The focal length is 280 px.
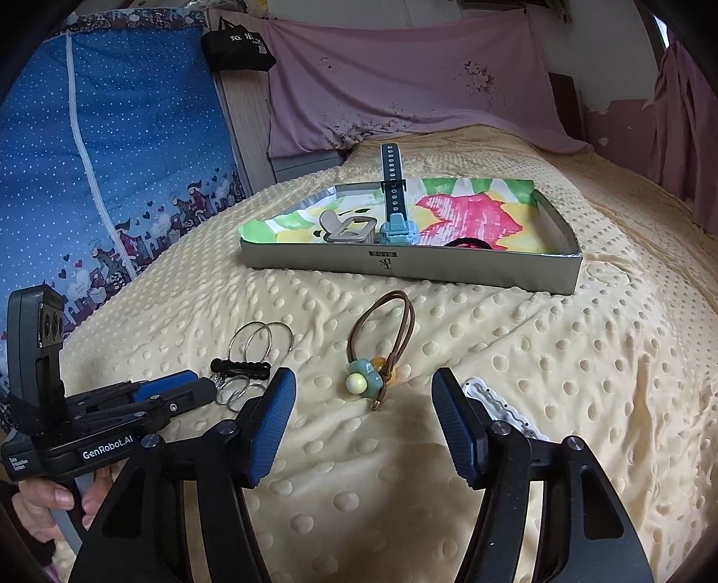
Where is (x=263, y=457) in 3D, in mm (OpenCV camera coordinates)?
(-31, 49, 73)

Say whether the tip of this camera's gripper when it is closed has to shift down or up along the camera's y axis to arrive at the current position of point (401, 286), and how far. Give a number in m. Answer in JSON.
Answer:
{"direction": "up", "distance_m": 0.049}

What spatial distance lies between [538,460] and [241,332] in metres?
0.216

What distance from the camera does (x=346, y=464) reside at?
0.103 metres

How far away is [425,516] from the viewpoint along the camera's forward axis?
8.1cm

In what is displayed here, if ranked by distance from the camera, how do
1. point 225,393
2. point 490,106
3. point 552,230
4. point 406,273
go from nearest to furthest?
point 225,393 < point 406,273 < point 552,230 < point 490,106

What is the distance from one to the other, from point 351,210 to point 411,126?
1.048 meters

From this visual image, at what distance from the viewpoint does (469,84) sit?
1.107 metres

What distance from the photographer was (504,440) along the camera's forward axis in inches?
2.61

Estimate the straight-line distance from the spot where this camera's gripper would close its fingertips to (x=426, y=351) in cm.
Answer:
4.7

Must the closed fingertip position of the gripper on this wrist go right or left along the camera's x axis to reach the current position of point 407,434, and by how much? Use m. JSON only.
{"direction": "right", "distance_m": 0.020}

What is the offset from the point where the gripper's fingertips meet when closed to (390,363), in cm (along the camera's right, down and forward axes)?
(1.4, -0.6, 0.7)

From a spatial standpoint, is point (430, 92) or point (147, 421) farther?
point (430, 92)

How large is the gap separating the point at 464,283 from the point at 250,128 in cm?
153.2

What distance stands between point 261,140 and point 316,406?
1.593 meters

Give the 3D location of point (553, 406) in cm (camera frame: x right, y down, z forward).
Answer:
(9.7, 5.2, 10.7)

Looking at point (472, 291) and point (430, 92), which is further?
point (430, 92)

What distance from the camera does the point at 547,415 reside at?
10.5 centimetres

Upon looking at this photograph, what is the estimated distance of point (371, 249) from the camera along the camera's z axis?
0.711ft

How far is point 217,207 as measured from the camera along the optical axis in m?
0.997

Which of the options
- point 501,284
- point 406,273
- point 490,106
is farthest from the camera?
point 490,106

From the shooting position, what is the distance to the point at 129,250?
65.3 centimetres

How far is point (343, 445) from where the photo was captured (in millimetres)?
116

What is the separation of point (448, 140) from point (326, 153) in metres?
0.627

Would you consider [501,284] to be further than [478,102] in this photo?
No

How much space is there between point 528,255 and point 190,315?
0.299 meters

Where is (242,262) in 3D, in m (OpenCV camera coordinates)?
(-0.149, -0.051, 0.324)
